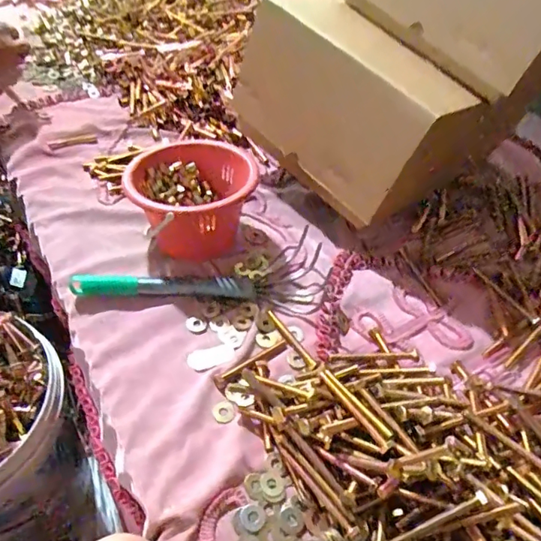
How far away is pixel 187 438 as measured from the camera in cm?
50.3

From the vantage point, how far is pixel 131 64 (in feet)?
3.401

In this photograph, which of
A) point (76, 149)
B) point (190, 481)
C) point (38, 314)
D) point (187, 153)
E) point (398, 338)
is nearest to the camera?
point (190, 481)

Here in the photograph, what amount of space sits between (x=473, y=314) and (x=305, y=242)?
0.247 meters

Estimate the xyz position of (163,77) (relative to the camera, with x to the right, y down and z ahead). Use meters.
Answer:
(-0.202, -0.357, 0.927)

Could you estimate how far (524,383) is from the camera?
60.8 centimetres

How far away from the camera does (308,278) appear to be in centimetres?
69.7

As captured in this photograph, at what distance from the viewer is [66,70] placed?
1.027m

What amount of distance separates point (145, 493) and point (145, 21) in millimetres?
1020

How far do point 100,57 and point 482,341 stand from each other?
0.924 metres

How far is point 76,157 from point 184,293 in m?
0.358

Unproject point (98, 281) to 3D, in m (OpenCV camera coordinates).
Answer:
(-0.226, 0.014, 0.626)

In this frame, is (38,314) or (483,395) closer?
(483,395)

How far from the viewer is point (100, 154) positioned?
853mm

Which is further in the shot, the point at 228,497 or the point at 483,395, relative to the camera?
the point at 483,395

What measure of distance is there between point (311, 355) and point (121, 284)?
26.3 centimetres

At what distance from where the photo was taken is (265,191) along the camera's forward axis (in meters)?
0.793

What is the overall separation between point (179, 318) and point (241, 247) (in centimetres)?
13.6

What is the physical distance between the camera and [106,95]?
973mm

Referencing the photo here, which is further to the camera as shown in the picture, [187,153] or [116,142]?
[116,142]

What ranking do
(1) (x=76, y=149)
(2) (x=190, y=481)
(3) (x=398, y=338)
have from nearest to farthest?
(2) (x=190, y=481), (3) (x=398, y=338), (1) (x=76, y=149)

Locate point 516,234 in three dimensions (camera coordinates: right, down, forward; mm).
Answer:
(372, -52, 776)

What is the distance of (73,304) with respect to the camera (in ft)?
2.028
